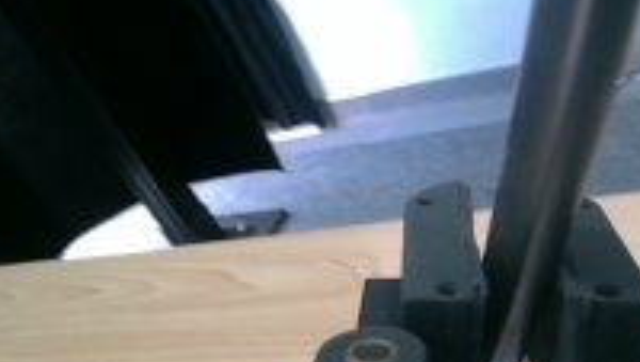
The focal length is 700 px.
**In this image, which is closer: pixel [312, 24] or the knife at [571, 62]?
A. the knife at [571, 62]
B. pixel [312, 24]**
A.

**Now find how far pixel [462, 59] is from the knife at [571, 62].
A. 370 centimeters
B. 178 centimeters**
B.

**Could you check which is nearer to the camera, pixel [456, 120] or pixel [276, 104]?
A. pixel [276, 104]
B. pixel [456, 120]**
B.

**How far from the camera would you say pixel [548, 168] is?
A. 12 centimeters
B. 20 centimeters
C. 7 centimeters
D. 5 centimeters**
C.

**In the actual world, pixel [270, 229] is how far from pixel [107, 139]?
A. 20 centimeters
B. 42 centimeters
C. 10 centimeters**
B.

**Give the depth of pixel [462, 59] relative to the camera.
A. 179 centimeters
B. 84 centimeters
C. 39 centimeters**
A.

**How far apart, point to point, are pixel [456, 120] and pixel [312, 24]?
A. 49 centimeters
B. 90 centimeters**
A.

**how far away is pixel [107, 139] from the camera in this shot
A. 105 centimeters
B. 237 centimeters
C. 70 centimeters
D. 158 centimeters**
D.

